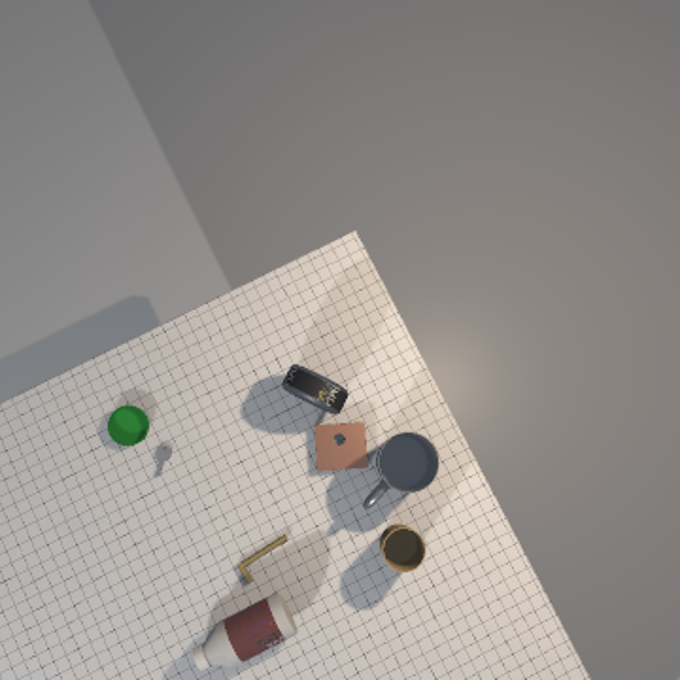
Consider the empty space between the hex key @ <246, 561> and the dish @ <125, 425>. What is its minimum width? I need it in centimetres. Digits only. 20.7
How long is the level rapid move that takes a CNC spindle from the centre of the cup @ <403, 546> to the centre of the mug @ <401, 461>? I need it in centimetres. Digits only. 10.7
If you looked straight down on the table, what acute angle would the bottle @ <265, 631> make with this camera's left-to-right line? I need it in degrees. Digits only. 27
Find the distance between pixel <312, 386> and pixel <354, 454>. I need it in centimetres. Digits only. 12.2
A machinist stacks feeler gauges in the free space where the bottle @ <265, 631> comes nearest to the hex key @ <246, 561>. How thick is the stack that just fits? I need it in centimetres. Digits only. 2.7
